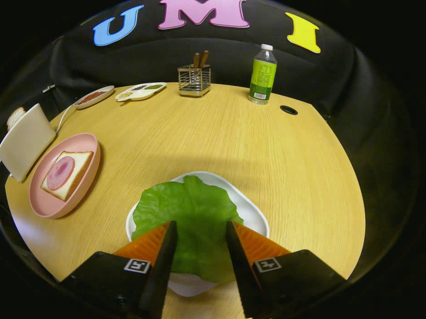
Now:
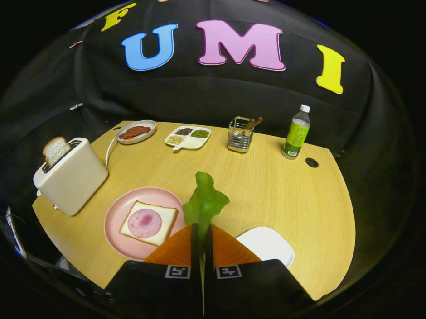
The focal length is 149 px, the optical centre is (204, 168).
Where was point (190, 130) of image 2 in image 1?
[144, 86]
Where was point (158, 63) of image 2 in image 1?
[121, 36]
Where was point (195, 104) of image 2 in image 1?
[154, 64]
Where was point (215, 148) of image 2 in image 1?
[165, 96]
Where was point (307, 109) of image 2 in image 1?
[269, 47]
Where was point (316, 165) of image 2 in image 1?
[294, 113]
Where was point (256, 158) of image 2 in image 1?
[212, 100]
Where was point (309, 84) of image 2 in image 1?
[279, 40]
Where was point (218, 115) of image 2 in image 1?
[178, 72]
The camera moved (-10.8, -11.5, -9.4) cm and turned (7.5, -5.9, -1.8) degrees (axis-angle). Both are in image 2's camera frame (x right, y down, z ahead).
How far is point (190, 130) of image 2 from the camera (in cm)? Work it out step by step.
In image 1: (144, 86)
Lens distortion: too large to triangulate
Estimated depth ≈ 60.6 cm
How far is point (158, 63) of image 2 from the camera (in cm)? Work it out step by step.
In image 1: (121, 36)
Lens distortion: too large to triangulate
Estimated depth ≈ 50.0 cm
